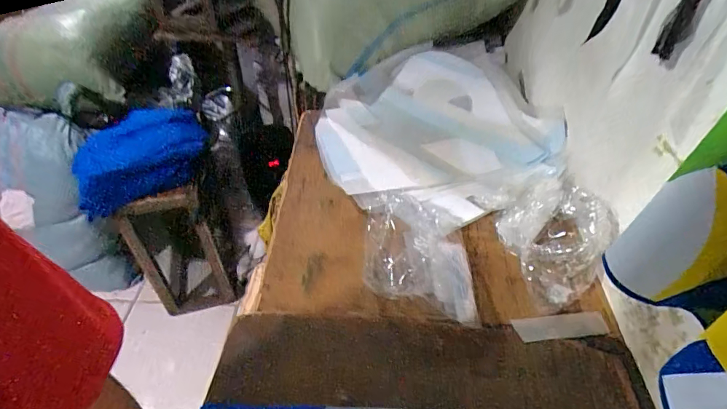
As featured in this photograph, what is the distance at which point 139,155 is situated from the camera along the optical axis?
4.165ft

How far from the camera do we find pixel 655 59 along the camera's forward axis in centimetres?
60.5

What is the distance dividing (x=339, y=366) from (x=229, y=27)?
1148 mm

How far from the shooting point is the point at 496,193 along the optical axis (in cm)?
82.7

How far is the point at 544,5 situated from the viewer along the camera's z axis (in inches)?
42.04

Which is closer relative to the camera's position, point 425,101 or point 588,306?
point 588,306

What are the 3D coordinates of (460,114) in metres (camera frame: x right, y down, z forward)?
(0.270, -0.250, 1.141)

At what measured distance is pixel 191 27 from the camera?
4.730 feet

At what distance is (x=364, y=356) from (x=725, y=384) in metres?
0.44

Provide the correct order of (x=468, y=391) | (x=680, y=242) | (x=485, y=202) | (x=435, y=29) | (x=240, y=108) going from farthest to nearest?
(x=240, y=108) → (x=435, y=29) → (x=485, y=202) → (x=468, y=391) → (x=680, y=242)

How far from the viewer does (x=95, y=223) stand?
1.27 meters

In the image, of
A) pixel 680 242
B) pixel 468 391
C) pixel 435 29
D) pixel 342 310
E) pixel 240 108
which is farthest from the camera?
pixel 240 108

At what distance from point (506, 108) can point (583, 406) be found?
797 mm

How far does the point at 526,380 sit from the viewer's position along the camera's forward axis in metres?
0.61

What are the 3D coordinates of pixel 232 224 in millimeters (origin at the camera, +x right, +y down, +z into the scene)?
(-584, 89, 1825)

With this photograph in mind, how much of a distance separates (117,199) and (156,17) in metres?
0.71

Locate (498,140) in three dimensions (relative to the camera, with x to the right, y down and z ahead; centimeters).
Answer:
(33.2, -15.9, 101.1)

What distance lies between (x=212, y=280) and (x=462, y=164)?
3.378ft

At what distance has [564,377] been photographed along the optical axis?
2.030 feet

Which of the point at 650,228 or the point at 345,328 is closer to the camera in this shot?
the point at 650,228

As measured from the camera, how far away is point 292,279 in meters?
0.74

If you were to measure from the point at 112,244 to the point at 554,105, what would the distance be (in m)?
1.39

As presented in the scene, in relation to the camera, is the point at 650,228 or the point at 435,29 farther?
the point at 435,29
